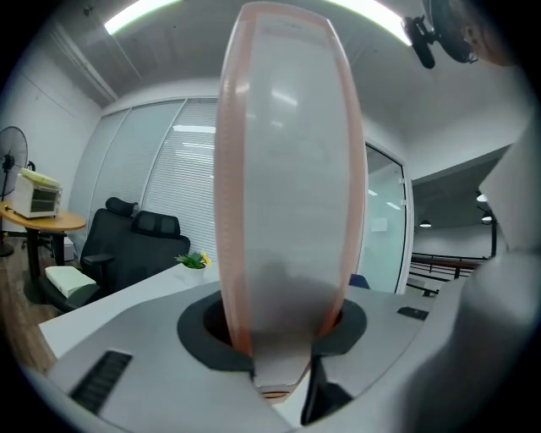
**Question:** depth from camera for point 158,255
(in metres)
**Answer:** Approx. 0.728m

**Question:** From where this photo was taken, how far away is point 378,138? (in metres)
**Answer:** Approx. 1.329m

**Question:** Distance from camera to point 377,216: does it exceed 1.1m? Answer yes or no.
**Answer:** Yes

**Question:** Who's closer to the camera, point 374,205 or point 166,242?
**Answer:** Point 166,242

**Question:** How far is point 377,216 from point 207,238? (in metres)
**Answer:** Approx. 2.101m

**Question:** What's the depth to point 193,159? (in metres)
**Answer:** Approx. 0.999m

